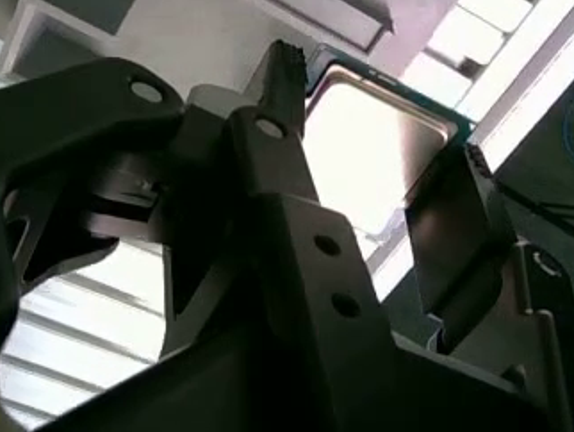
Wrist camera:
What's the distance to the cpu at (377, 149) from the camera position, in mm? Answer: In this image, the depth of the cpu at (377, 149) is roughly 152mm.
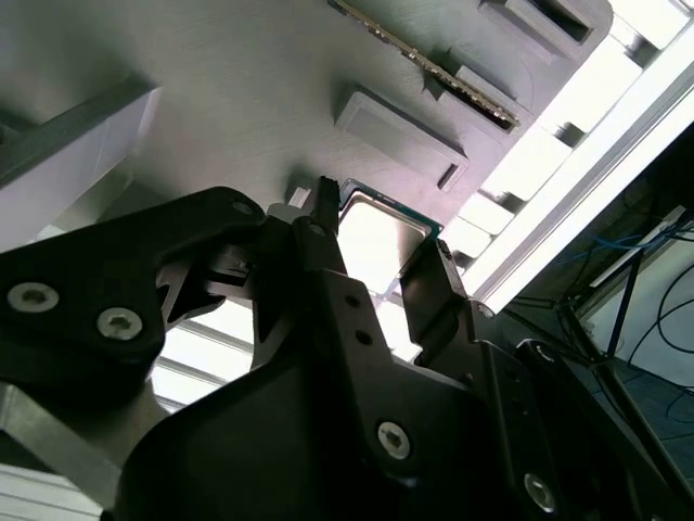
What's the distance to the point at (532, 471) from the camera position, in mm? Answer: In this image, the depth of the point at (532, 471) is roughly 69mm.
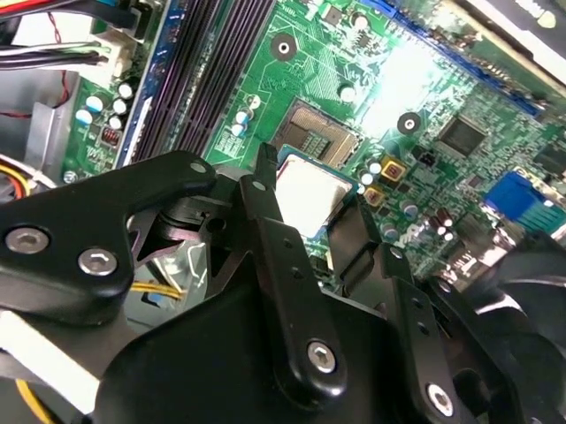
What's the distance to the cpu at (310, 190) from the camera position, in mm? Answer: In this image, the depth of the cpu at (310, 190) is roughly 145mm.
